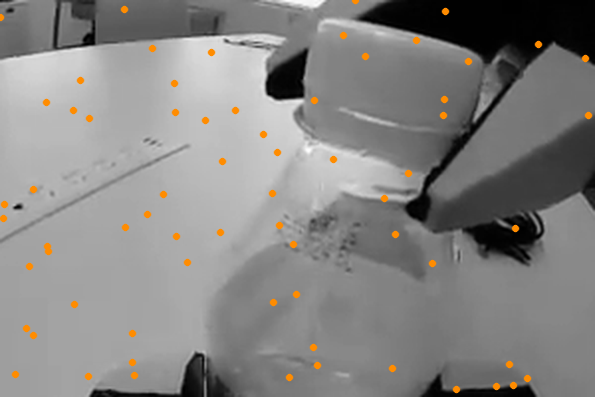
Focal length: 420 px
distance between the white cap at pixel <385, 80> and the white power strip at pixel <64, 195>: 328 millimeters
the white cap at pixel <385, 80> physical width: 30 millimeters
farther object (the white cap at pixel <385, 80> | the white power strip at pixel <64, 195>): The white power strip
